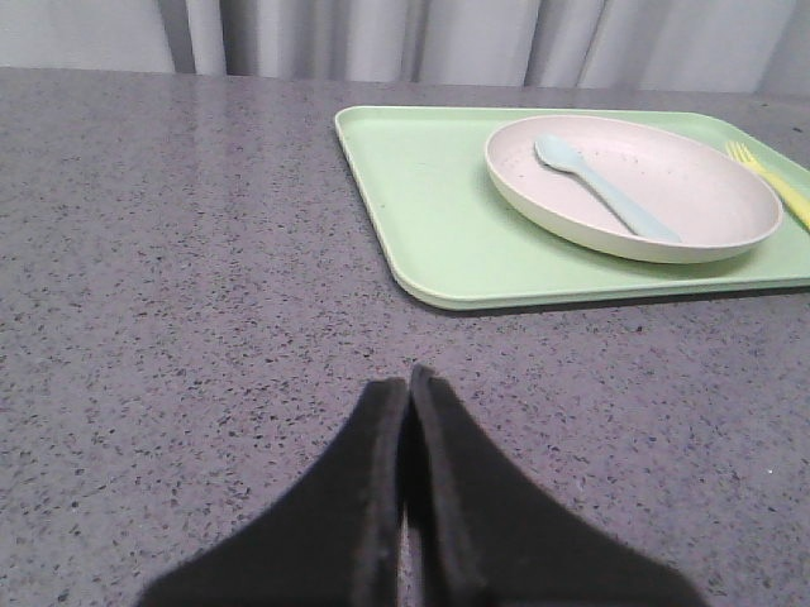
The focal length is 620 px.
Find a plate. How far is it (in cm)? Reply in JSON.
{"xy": [718, 205], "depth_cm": 44.6}
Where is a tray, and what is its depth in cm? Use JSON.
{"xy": [460, 249], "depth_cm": 37.3}
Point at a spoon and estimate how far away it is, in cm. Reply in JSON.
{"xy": [554, 152], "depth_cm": 48.1}
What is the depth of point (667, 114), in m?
0.60
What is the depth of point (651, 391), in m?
0.29
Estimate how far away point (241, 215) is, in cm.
38.2
